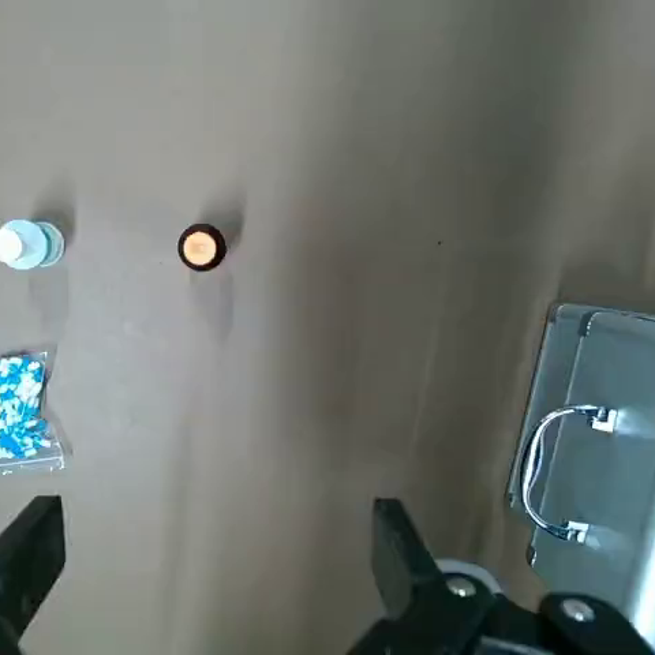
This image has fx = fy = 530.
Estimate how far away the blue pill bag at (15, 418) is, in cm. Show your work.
Physical size ≈ 13.0 cm
Endpoints: (6, 357), (23, 469)
Apparent size = √((23 - 6)² + (469 - 357)²) = 113 px
Distance = focal length · physical size / apparent size = 530 · 13.0 / 113 = 61.0 cm
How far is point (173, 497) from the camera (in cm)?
60.9
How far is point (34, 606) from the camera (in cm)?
12.2
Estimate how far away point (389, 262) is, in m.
0.571
